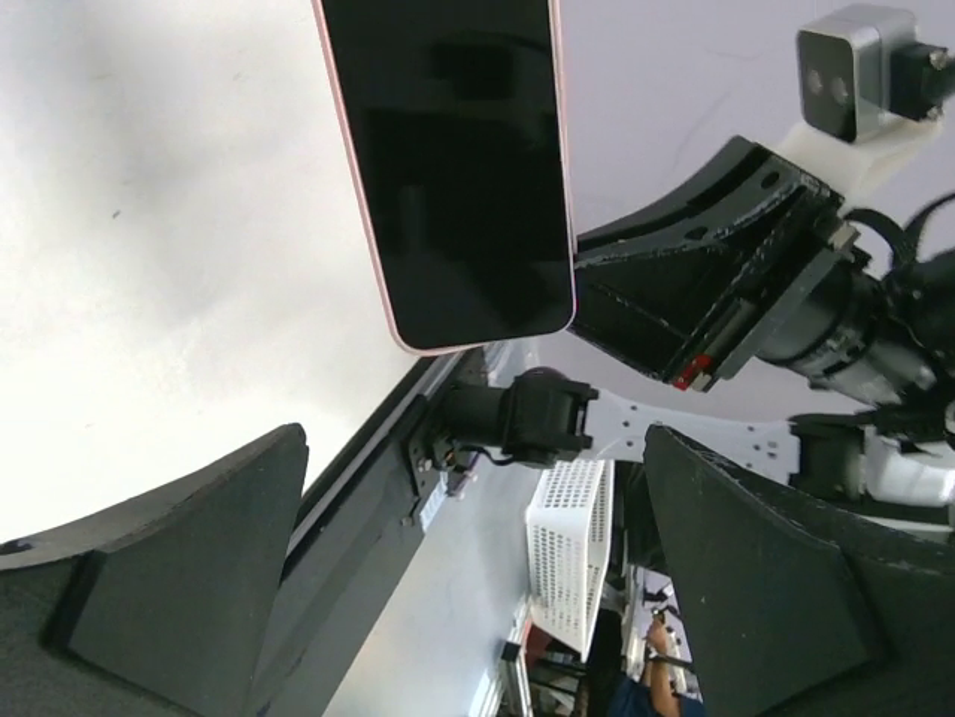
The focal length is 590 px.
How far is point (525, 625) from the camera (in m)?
0.996
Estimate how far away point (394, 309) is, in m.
0.236
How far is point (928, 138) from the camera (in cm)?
21.6
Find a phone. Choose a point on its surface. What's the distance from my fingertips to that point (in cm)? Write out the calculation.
Where the fingertips would meet: pixel (475, 435), depth ~ 14.9 cm
Phone: pixel (445, 88), depth ~ 20.3 cm
Ahead = object depth - fingertip depth = 20.3 - 14.9 = 5.4 cm
Right of the fingertips ~ -1.1 cm
Down from the fingertips ~ -11.4 cm
Total distance = sqrt(ahead**2 + right**2 + down**2) = sqrt(5.4**2 + (-1.1)**2 + (-11.4)**2) = 12.7 cm
